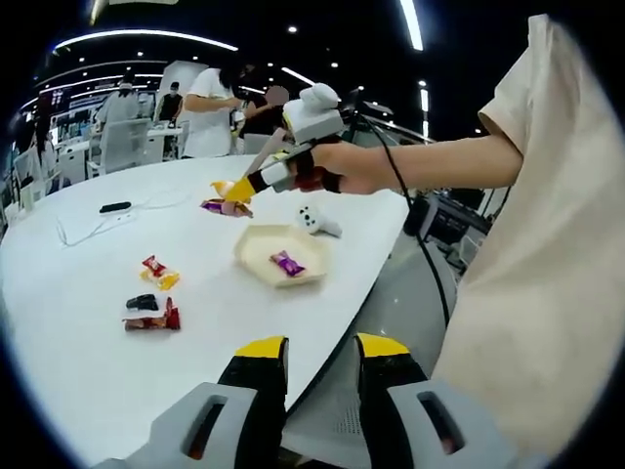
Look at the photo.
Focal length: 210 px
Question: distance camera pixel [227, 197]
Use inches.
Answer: 10

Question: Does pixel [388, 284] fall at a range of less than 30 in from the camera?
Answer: yes

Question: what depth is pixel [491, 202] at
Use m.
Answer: 3.50

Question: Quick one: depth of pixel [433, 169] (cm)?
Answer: 24

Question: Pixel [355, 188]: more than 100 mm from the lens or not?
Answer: yes

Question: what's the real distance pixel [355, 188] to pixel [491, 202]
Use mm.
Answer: 5193

